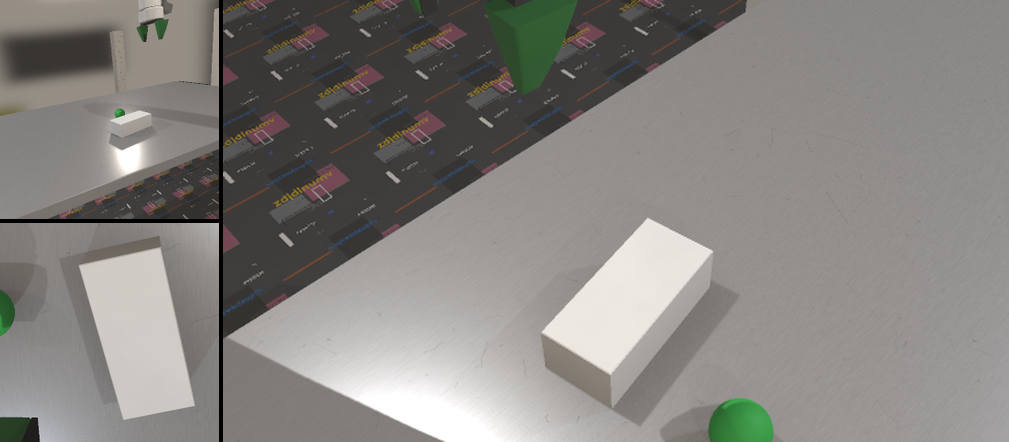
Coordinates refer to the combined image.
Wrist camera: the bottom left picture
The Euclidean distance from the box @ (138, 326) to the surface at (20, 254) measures one hundred sixteen millimetres.
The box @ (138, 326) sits three hundred thirty-seven millimetres from the camera.
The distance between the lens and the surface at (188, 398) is three hundred fifty-seven millimetres.
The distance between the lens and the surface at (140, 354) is three hundred forty-six millimetres.
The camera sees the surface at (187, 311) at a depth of three hundred seventy-eight millimetres.
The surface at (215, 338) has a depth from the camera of three hundred eighty-four millimetres.
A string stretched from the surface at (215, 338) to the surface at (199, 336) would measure fourteen millimetres.
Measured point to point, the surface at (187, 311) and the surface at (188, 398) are seventy-four millimetres apart.
